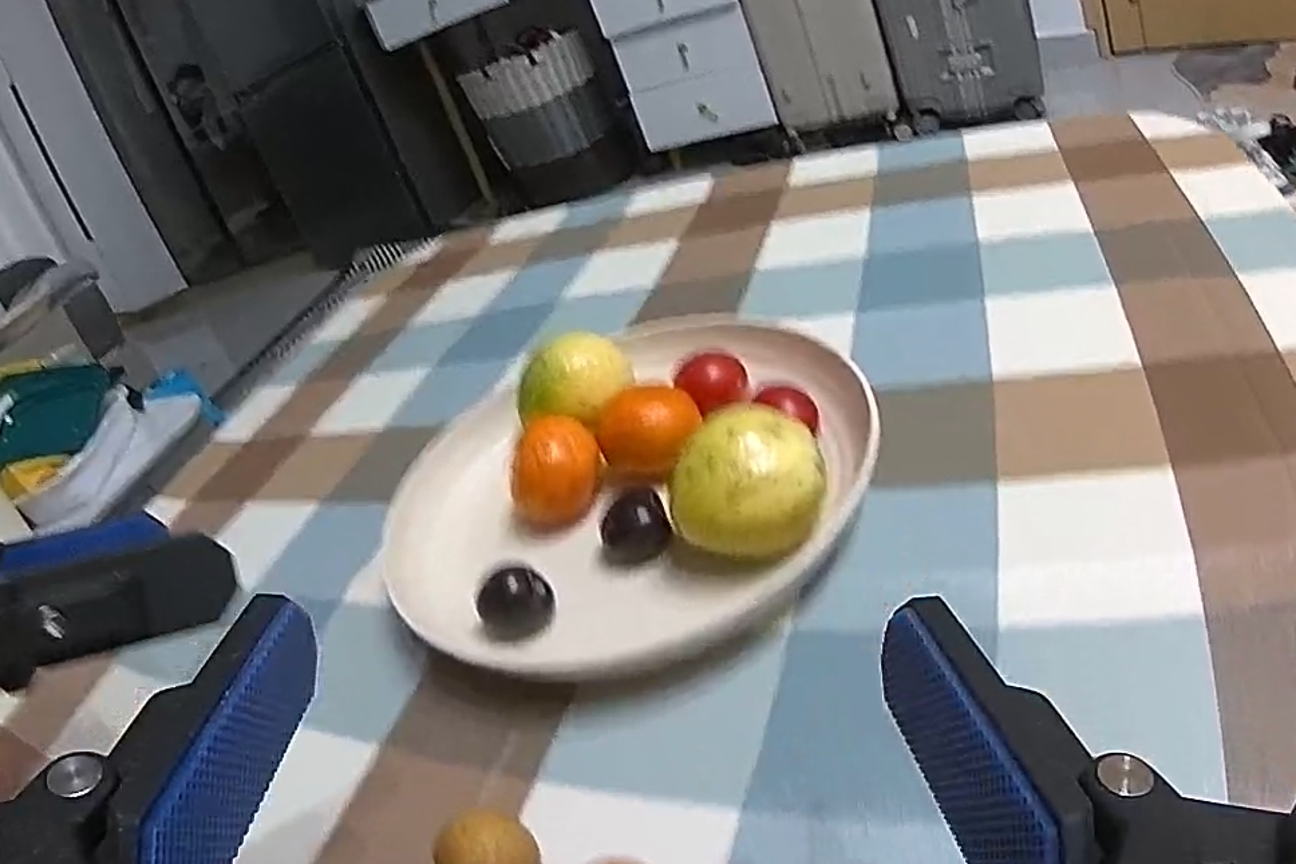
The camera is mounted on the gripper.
Query: Quick check: width of the pale yellow-green fruit at pixel column 750, row 478, in millimetres?
Result: 48 mm
Query: Distance, the orange at pixel column 645, row 423 to the pale yellow-green fruit at pixel column 750, row 478, in millimetres?
Result: 71 mm
Query: Based on this photo, what's the distance between the plate at pixel column 453, row 527 and the small tan fruit at pixel column 482, row 852, in millimetres?
Result: 170 mm
